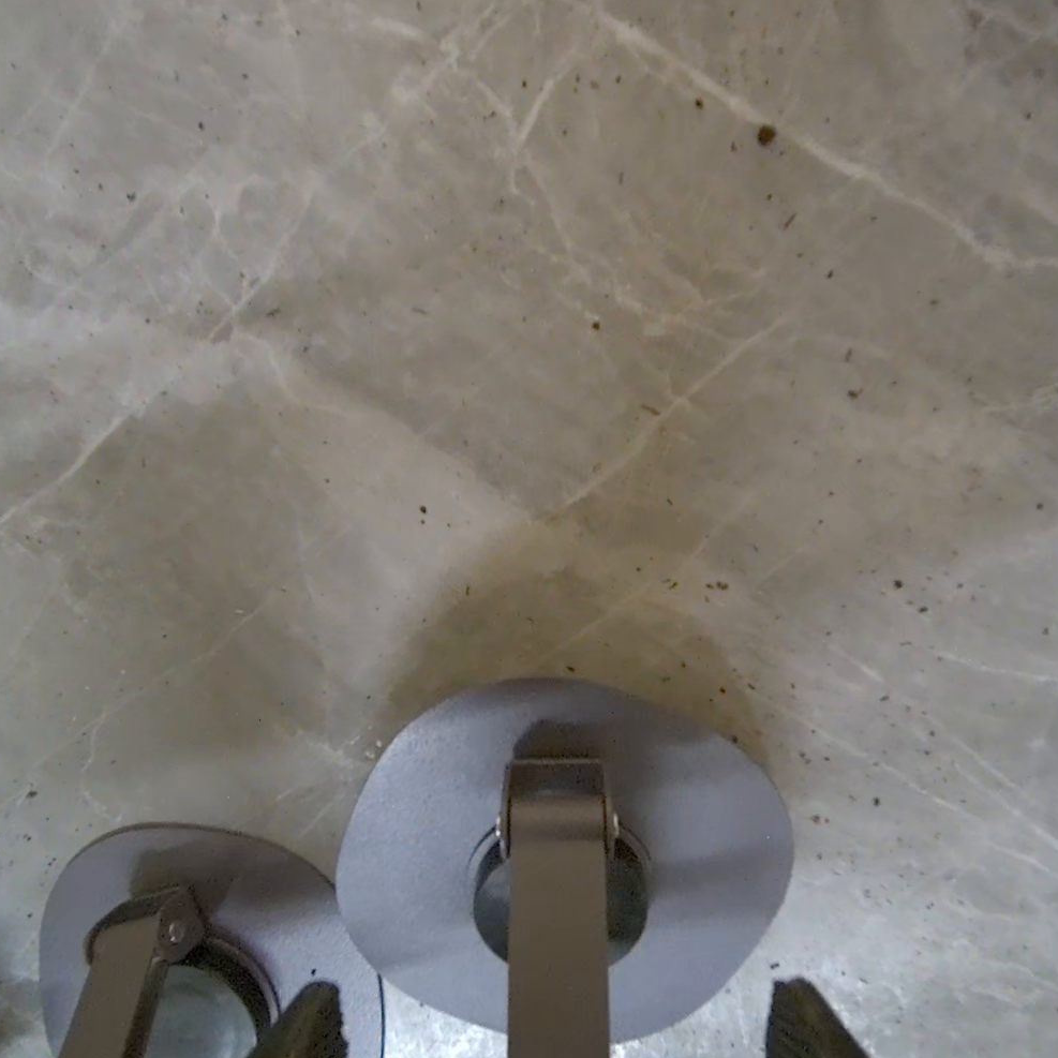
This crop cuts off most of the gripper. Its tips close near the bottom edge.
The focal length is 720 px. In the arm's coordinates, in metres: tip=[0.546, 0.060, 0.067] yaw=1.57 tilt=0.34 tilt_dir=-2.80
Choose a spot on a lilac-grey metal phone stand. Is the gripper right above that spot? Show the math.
Lilac-grey metal phone stand: at (562, 855)
Where the gripper would land: (549, 1015)
Offset right in the image ≈ 0.000 m
Offset up in the image ≈ 0.013 m
Image right, in the arm's axes = (cos(yaw), sin(yaw)) = (cos(1.57), sin(1.57)) = (0.001, 1.000)
Image up, in the arm's axes = (-sin(yaw), cos(yaw)) = (-1.000, 0.001)
Move = offset right × image right + offset up × image up = 0.000 × (0.001, 1.000) + 0.013 × (-1.000, 0.001) = (-0.013, 0.000) m
Target = tip + move = (0.546, 0.060) + (-0.013, 0.000) = (0.533, 0.060) m
Length of the move = √((-0.013)² + 0.000²) = 0.013 m
Lined up (within 0.02 m)? 0.013 < 0.02, so yes
